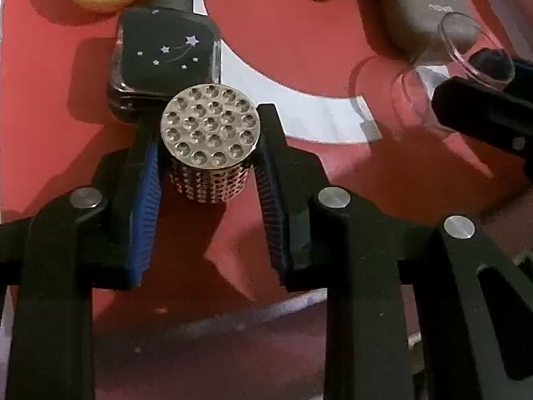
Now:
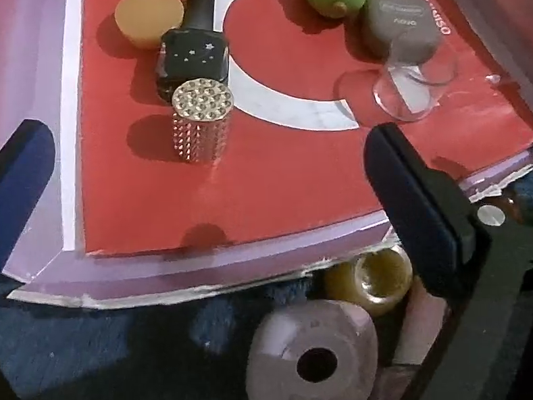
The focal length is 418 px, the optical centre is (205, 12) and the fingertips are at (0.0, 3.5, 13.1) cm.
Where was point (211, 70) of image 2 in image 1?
[197, 77]
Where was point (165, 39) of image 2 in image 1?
[125, 22]
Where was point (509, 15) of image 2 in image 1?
out of view
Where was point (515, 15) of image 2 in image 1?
out of view
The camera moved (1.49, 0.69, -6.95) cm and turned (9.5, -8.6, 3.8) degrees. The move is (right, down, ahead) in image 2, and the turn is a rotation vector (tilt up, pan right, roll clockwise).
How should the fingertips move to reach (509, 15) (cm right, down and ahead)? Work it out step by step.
Match in image 1: out of view, so can't triangulate
Estimated depth ~ 23.7 cm
Right of the camera ~ 21.4 cm
Down from the camera ~ 0.2 cm
Offset = (right, down, depth) - fingertips = (21.4, 0.2, 23.7) - (0.0, 3.5, 13.1) = (21.4, -3.3, 10.6) cm
Between the fingers? no
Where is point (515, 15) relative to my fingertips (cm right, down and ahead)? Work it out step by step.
Match in image 1: out of view, so can't triangulate
Estimated depth ~ 23.1 cm
Right of the camera ~ 21.5 cm
Down from the camera ~ 0.2 cm
Offset = (right, down, depth) - fingertips = (21.5, 0.2, 23.1) - (0.0, 3.5, 13.1) = (21.5, -3.3, 10.0) cm
Between the fingers? no
